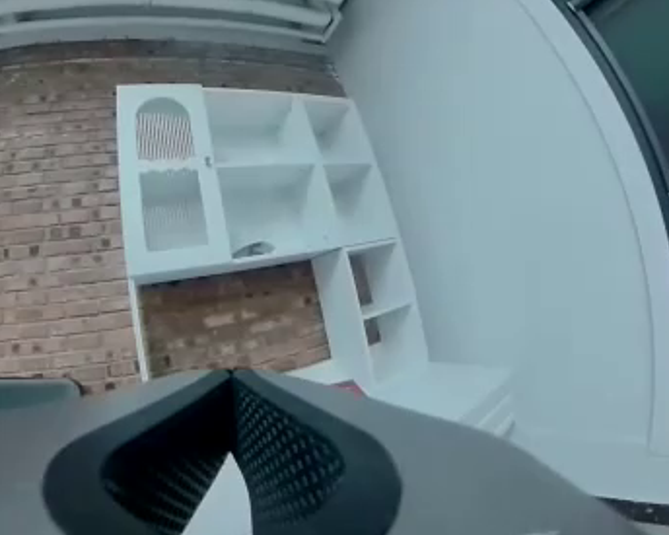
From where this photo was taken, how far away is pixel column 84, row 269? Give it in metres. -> It's 0.793 metres away.
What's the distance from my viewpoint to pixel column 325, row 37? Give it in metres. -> Looks like 1.461 metres.
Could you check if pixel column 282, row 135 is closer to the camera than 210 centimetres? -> Yes
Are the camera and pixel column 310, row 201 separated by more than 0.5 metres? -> Yes
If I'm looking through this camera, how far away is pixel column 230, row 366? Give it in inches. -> The depth is 41.6 inches.
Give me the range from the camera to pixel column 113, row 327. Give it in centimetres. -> 83.2 centimetres or so.
